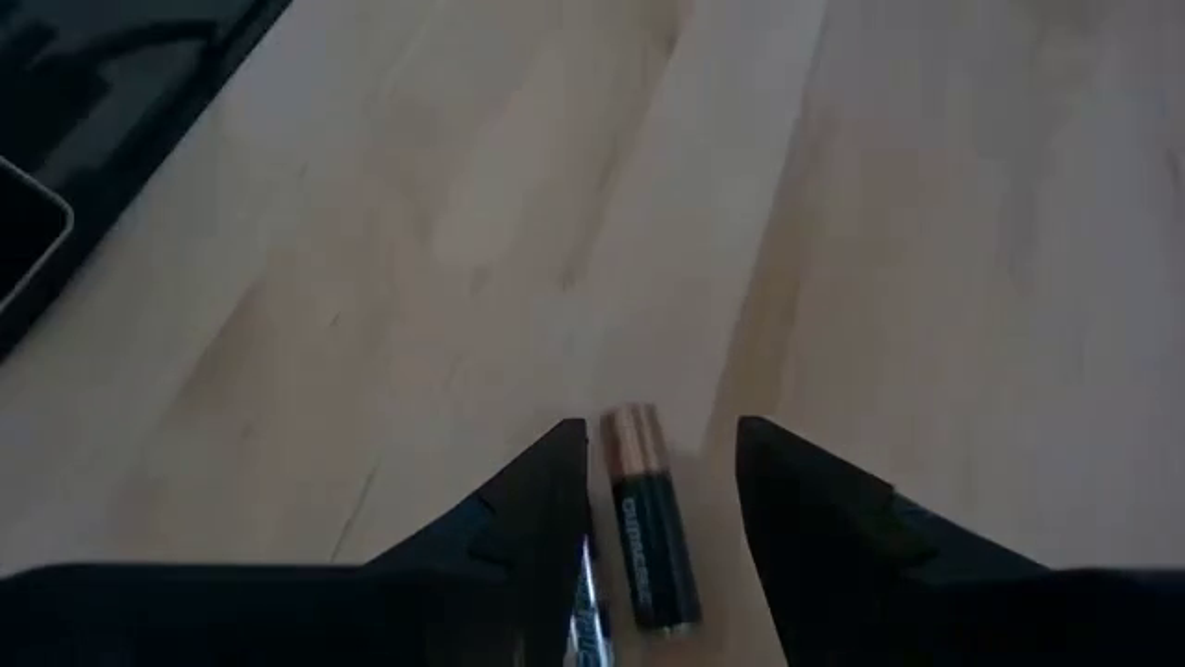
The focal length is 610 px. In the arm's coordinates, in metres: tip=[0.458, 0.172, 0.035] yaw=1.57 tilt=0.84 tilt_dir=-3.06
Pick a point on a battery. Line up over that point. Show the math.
Battery: at (663, 595)
Going straight down, the gripper lands at: (655, 476)
Offset right in the picture ≈ 0.001 m
Offset up in the picture ≈ -0.024 m
Picture right, in the arm's axes = (cos(yaw), sin(yaw)) = (cos(1.57), sin(1.57)) = (0.001, 1.000)
Picture up, in the arm's axes = (-sin(yaw), cos(yaw)) = (-1.000, 0.001)
Move = offset right × picture right + offset up × picture up = 0.001 × (0.001, 1.000) + (-0.024) × (-1.000, 0.001) = (0.024, 0.001) m
Goal = tip + move = (0.458, 0.172) + (0.024, 0.001) = (0.482, 0.173) m
Length of the move = √(0.024² + 0.001²) = 0.024 m
Lined up to begin with (within 0.02 m)? 0.024 ≥ 0.02, so no
